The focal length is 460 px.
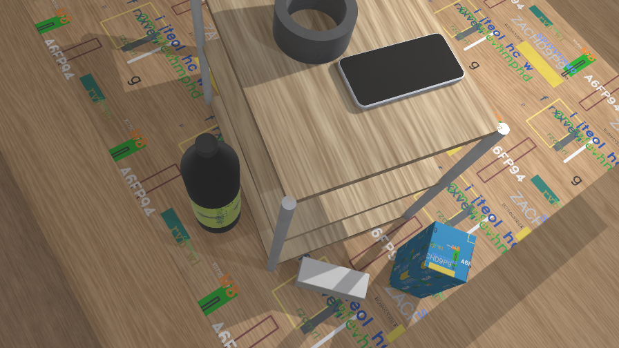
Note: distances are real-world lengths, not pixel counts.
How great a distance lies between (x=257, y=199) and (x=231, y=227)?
7.6cm

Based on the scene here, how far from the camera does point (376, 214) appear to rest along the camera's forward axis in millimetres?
933

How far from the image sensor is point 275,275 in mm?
875

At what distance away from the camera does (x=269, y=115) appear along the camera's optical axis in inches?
22.09

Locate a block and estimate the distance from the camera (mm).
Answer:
(331, 279), 827 mm

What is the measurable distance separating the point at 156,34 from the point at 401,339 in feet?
3.829

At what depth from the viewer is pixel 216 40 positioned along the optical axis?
81.7 cm

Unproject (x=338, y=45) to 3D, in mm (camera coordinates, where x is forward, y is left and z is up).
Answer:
(575, -36, 161)

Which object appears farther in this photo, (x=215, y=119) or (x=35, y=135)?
(x=35, y=135)

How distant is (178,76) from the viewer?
3.313 ft

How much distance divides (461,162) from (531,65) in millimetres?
615

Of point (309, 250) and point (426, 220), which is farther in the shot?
point (426, 220)

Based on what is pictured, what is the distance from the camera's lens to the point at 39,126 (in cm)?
161.7

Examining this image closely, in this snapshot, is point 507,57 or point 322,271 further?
point 507,57

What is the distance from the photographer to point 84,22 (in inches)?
40.59

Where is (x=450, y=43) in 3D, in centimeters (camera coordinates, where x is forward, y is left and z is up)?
(64.1, -19.6, 18.1)

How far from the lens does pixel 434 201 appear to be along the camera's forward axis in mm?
977

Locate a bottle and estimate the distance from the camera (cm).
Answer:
(213,183), 66.7 cm

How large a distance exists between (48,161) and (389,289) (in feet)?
4.183

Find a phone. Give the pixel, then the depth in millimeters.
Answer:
(399, 70), 602 millimeters
